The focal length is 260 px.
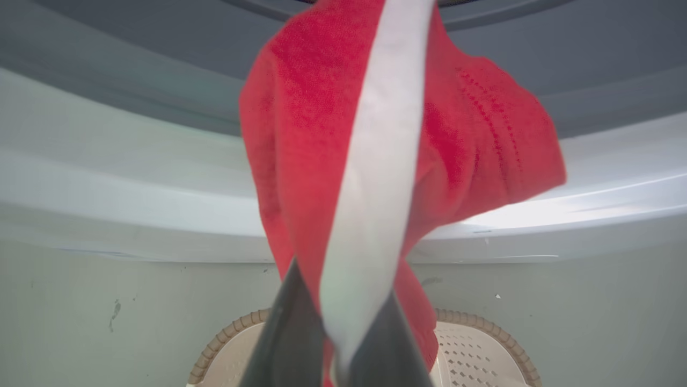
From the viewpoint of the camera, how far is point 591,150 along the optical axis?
0.382 ft

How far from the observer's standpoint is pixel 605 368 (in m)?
0.360

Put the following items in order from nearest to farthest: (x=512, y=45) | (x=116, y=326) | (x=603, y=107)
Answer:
(x=603, y=107), (x=512, y=45), (x=116, y=326)

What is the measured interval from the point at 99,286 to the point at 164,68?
1.449 ft

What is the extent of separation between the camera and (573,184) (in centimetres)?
14.4

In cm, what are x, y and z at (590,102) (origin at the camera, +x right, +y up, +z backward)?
(9.2, 3.1, -9.4)

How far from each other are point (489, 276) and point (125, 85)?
18.94 inches

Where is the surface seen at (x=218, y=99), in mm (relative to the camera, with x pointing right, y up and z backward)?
(-47, 33, -100)

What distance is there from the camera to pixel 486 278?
0.411m

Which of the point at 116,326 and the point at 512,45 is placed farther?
the point at 116,326

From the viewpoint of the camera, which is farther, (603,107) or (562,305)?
(562,305)

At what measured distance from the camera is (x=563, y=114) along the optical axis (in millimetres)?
98

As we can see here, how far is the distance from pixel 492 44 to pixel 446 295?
373 millimetres

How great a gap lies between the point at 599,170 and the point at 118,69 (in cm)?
21.8

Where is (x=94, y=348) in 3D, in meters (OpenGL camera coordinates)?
(-0.332, -0.219, -0.334)

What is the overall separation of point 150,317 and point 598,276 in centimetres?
69.0

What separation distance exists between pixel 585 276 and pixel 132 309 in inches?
27.30

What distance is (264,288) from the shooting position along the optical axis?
371 millimetres

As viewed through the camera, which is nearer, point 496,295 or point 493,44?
point 493,44

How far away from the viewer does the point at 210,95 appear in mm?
99

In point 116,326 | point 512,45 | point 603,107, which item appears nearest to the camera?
point 603,107

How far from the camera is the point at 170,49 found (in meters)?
0.088

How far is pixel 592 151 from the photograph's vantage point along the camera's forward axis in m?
0.116
